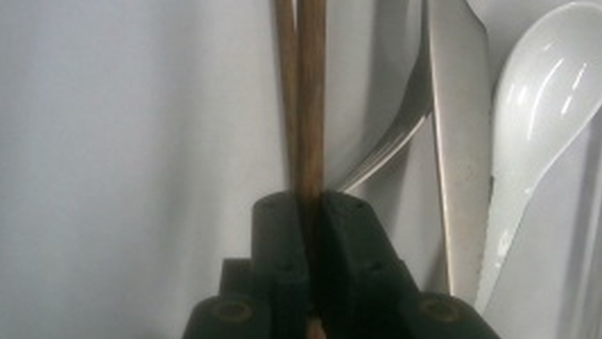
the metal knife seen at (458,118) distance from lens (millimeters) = 149
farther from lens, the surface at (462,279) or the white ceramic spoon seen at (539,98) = white ceramic spoon seen at (539,98)
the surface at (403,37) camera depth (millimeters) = 176
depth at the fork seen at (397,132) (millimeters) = 170
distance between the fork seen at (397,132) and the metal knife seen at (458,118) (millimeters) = 25
